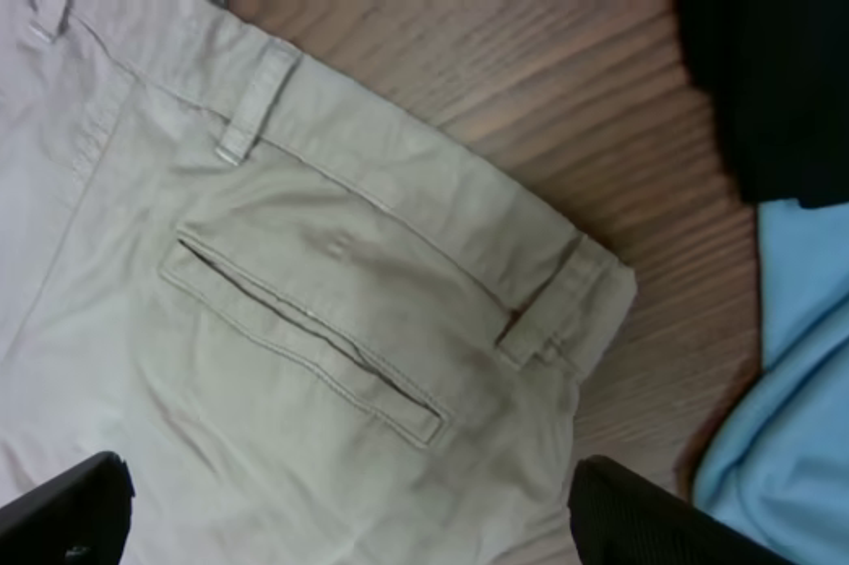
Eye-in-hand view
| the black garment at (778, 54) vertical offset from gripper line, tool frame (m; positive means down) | -0.070 |
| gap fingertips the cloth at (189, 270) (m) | 0.182 |
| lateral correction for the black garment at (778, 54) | right |
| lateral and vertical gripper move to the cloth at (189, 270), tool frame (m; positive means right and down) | (-0.078, 0.026) |
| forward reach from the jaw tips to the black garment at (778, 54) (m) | 0.103 |
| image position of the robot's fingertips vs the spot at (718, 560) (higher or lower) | higher |
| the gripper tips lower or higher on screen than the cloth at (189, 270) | lower |
